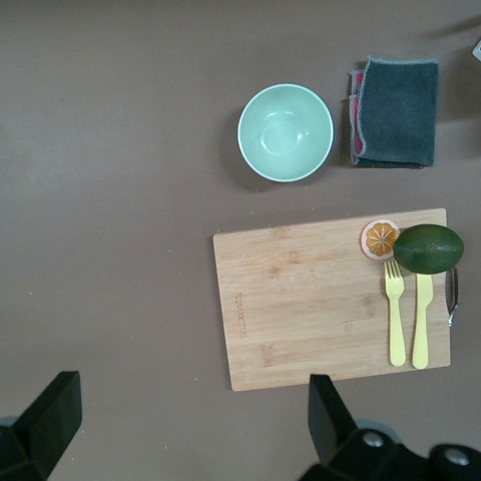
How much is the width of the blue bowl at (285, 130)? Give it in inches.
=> I'd say 4.7 inches.
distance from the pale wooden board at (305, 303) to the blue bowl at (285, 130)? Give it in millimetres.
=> My estimate is 242 millimetres.
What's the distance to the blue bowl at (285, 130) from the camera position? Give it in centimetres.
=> Maybe 52.0 centimetres.
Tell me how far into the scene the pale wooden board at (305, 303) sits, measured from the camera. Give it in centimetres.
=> 55.4 centimetres from the camera.
